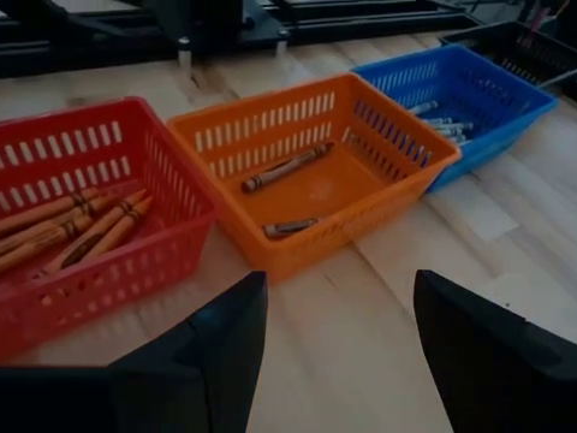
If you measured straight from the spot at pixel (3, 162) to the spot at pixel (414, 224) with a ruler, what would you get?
Approximately 26.1 centimetres.
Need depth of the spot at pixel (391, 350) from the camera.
Approximately 21.5 centimetres.
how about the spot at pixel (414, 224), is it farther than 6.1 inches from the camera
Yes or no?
Yes.
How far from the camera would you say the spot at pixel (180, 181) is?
Approximately 22.3 centimetres.
